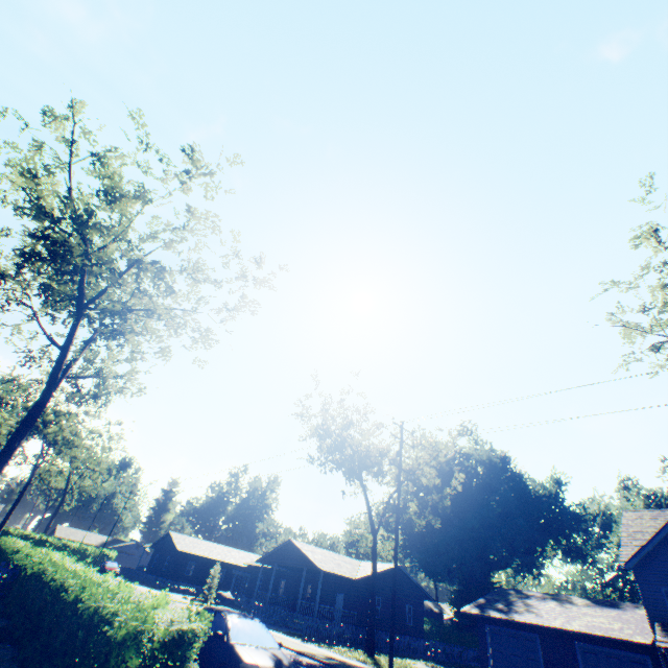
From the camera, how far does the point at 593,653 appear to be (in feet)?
62.7

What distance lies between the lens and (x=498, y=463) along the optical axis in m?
51.6

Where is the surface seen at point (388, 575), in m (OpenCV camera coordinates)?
(5.71, 25.18, 34.81)

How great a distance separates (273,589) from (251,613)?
675cm

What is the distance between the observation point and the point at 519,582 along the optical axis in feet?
176

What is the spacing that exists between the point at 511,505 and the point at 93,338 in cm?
5393

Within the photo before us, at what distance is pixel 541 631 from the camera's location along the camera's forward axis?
2114 cm

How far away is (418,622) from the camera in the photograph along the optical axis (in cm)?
3509

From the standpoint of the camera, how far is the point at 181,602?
30438 mm

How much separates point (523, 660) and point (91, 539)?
92416mm

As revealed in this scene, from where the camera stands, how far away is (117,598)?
603 cm

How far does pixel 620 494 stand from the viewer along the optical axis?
4919cm

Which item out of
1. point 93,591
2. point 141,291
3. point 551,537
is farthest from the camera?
point 551,537

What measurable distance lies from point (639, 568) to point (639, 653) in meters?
4.09

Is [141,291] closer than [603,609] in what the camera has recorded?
Yes

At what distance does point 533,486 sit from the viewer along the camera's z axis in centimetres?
4875

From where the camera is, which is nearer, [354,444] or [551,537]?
[354,444]

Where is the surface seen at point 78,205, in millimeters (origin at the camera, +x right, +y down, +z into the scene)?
(-13586, -6862, 17781)

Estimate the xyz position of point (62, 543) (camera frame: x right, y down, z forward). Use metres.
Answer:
(-51.13, 39.36, 62.81)

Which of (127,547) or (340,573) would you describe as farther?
(127,547)

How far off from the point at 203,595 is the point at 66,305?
3330cm

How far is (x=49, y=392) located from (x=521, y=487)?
56.8 meters

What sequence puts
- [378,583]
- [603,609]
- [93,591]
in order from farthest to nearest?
1. [378,583]
2. [603,609]
3. [93,591]
